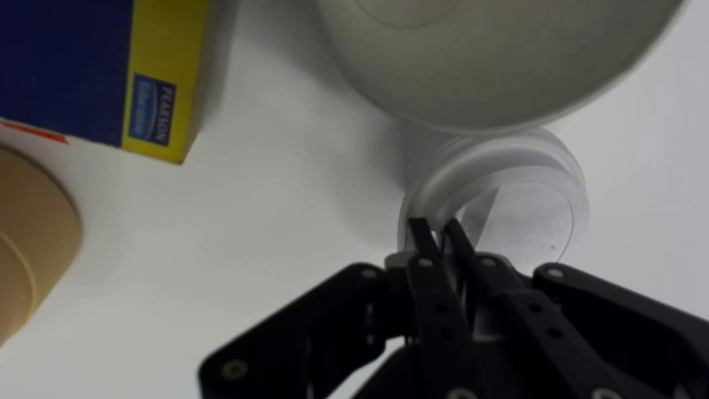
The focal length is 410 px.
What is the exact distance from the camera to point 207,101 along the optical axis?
199 mm

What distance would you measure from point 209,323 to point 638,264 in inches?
11.91

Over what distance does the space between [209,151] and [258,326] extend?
0.452 ft

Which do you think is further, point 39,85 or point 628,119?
point 628,119

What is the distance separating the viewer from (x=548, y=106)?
4.08 inches

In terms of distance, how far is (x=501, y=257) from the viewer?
0.132m

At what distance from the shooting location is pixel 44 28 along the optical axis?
5.48 inches

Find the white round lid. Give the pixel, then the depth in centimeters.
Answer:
(529,222), 17.1 centimeters

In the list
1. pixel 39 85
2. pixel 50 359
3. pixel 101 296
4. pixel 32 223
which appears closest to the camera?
pixel 39 85

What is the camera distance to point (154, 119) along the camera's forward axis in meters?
0.158

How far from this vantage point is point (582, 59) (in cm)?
10.8

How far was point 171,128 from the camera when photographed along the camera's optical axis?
0.524ft

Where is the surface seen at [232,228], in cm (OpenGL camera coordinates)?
(-7.4, -1.6, -23.8)

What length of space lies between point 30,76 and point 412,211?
0.151 m

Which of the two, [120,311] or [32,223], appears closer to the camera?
[32,223]

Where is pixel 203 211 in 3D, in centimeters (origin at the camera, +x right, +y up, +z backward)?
(-8.8, -0.6, -23.0)

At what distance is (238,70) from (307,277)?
0.134 meters

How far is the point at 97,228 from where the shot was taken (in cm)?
22.8
